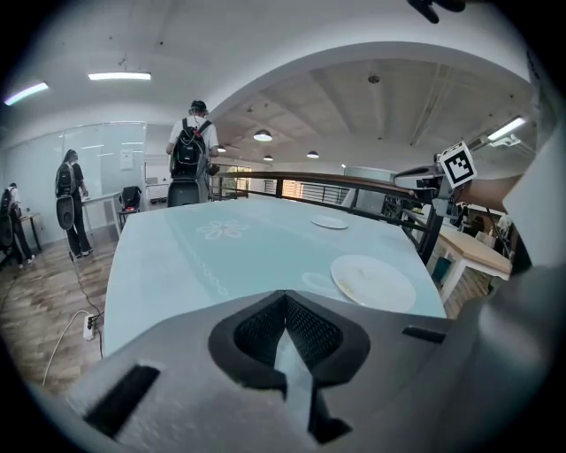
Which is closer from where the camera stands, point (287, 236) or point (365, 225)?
point (287, 236)

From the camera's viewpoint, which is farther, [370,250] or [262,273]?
[370,250]

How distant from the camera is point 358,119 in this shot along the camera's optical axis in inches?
140.54

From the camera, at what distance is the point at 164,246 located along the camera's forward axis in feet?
0.81

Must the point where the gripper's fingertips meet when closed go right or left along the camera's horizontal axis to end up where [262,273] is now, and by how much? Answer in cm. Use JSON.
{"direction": "left", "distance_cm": 4.1}

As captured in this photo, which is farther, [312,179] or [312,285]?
[312,179]

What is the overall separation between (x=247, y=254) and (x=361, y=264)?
9.24 inches

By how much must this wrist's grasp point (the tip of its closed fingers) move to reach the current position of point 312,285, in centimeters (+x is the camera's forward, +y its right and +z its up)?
(8.5, 4.0, -4.0)

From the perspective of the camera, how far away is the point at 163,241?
26.6 centimetres

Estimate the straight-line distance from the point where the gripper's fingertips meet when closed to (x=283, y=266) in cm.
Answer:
12.9

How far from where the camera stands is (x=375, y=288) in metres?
0.18

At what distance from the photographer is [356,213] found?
0.91 metres

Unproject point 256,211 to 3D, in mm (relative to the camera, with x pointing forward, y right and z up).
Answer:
(611, -117, 62)

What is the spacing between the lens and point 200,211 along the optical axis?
1.789ft

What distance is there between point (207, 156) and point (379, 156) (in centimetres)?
635.9

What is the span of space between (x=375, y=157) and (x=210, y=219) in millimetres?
6648

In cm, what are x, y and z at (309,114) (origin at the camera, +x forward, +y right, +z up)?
(399.7, 101.7, 404.8)

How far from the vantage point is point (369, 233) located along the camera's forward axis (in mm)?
463

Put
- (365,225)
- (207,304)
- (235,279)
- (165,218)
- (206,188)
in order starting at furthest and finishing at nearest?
1. (206,188)
2. (365,225)
3. (165,218)
4. (235,279)
5. (207,304)

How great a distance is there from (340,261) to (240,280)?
0.18m

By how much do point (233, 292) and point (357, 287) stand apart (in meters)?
0.19

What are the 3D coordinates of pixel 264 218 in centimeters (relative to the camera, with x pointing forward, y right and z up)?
(51.9, -6.8, 2.5)

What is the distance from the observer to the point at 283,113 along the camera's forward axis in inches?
154.72

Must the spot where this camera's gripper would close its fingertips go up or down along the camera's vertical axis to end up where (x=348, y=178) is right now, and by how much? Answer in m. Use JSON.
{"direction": "up", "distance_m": 0.385}

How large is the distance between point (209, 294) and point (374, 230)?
60.5 cm

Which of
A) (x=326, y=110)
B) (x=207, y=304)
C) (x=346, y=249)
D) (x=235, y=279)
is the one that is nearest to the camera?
(x=207, y=304)

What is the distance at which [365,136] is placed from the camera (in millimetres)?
4474
